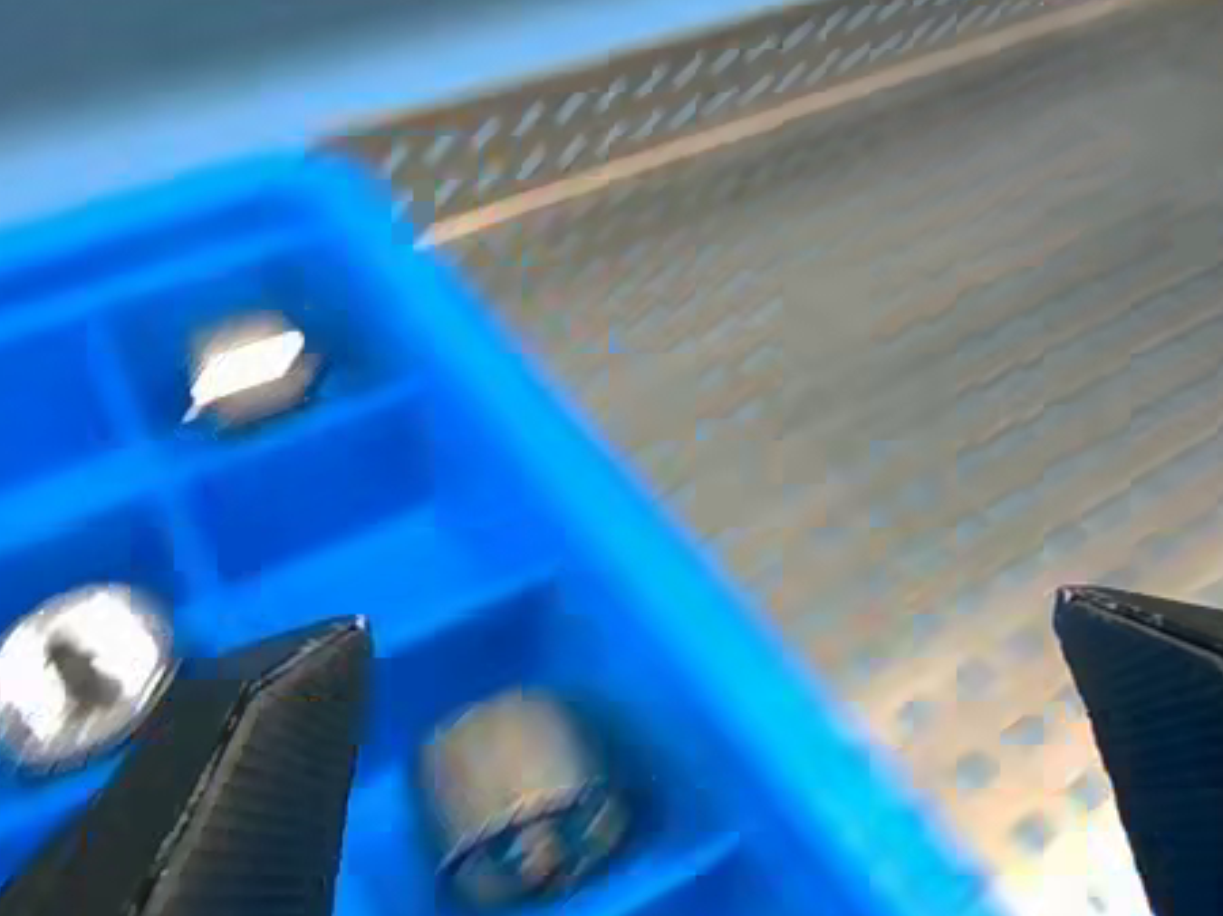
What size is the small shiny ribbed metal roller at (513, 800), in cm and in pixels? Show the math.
Physical span ≈ 3.2 cm
Edge pixels: (465, 711), (563, 890)
Span in pixels = √((563 - 465)² + (890 - 711)²) = 204 px
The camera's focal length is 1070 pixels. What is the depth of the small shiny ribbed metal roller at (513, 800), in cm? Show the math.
Distance = focal length × physical span / span in pixels = 1070 × 3.2 / 204 = 16.8 cm
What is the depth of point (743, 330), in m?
0.31
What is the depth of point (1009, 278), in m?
0.33
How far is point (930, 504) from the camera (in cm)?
26.8
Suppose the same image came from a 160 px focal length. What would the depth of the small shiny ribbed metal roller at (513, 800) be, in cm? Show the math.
Distance = focal length × physical span / span in pixels = 160 × 3.2 / 204 = 2.5 cm
